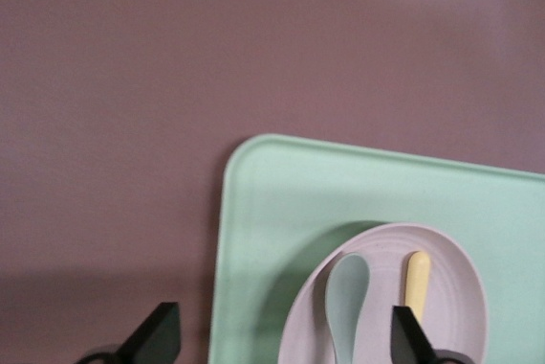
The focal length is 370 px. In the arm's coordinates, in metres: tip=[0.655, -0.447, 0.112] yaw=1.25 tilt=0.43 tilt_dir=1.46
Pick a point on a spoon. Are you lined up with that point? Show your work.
Spoon: pixel (346, 303)
Going straight down, the gripper lands at: (232, 275)
Offset right in the picture: about 0.083 m
Offset up in the picture: about -0.026 m
Picture right, in the arm's axes = (cos(yaw), sin(yaw)) = (cos(1.25), sin(1.25)) = (0.315, 0.949)
Picture up, in the arm's axes = (-sin(yaw), cos(yaw)) = (-0.949, 0.315)
Move = offset right * picture right + offset up * picture up = 0.083 * (0.315, 0.949) + (-0.026) * (-0.949, 0.315) = (0.051, 0.071) m
New position = tip + move = (0.655, -0.447) + (0.051, 0.071) = (0.706, -0.376) m
Length of the move = sqrt(0.051^2 + 0.071^2) = 0.087 m
Lined up (within 0.02 m)? 0.087 >= 0.02, so no
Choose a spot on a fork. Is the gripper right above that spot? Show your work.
Fork: pixel (418, 280)
Going straight down, the gripper lands at: (232, 275)
Offset right in the picture: about 0.150 m
Offset up in the picture: about -0.018 m
Picture right, in the arm's axes = (cos(yaw), sin(yaw)) = (cos(1.25), sin(1.25)) = (0.315, 0.949)
Picture up, in the arm's axes = (-sin(yaw), cos(yaw)) = (-0.949, 0.315)
Move = offset right * picture right + offset up * picture up = 0.150 * (0.315, 0.949) + (-0.018) * (-0.949, 0.315) = (0.064, 0.137) m
New position = tip + move = (0.655, -0.447) + (0.064, 0.137) = (0.719, -0.310) m
Length of the move = sqrt(0.064^2 + 0.137^2) = 0.151 m
Lined up (within 0.02 m)? 0.151 >= 0.02, so no
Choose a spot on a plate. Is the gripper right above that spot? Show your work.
Plate: pixel (459, 303)
Going straight down, the gripper lands at: (232, 275)
Offset right in the picture: about 0.197 m
Offset up in the picture: about -0.044 m
Picture right, in the arm's axes = (cos(yaw), sin(yaw)) = (cos(1.25), sin(1.25)) = (0.315, 0.949)
Picture up, in the arm's axes = (-sin(yaw), cos(yaw)) = (-0.949, 0.315)
Move = offset right * picture right + offset up * picture up = 0.197 * (0.315, 0.949) + (-0.044) * (-0.949, 0.315) = (0.104, 0.173) m
New position = tip + move = (0.655, -0.447) + (0.104, 0.173) = (0.759, -0.274) m
Length of the move = sqrt(0.104^2 + 0.173^2) = 0.202 m
Lined up (within 0.02 m)? 0.202 >= 0.02, so no
